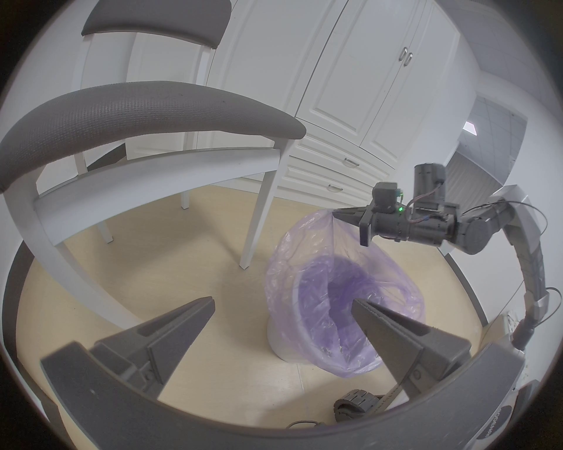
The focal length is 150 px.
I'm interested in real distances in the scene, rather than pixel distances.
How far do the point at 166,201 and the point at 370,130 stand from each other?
3.544 ft

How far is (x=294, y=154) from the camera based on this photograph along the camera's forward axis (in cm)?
71.5

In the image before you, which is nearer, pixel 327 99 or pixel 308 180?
pixel 327 99

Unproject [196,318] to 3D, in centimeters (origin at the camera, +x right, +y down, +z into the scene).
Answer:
(-4.7, 5.1, 6.9)

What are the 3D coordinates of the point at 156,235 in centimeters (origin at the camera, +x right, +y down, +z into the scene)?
(-44.0, 3.4, 44.4)

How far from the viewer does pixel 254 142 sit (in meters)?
0.647

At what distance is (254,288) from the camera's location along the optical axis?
17.76 inches

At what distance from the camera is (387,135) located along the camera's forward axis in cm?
68.7

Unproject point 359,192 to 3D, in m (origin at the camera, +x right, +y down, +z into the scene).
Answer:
(0.541, -0.226, 0.956)

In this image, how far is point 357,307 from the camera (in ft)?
0.273

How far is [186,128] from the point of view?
3.38 inches

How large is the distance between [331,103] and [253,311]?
879 mm

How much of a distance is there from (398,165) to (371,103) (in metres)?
0.479

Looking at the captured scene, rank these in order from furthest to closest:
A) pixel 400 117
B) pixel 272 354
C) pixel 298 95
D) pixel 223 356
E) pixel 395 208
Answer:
pixel 400 117
pixel 298 95
pixel 272 354
pixel 223 356
pixel 395 208

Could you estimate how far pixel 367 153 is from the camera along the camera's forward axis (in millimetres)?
756

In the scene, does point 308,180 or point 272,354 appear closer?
point 272,354

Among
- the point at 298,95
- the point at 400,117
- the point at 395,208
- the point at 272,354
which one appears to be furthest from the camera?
the point at 400,117

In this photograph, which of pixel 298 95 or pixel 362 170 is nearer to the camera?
pixel 298 95

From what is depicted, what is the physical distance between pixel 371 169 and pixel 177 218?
1.071 m

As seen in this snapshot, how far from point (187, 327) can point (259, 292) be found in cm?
41.7

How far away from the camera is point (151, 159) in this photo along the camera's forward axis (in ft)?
0.297

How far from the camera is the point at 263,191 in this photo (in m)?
0.311

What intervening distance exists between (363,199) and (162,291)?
120.2 cm
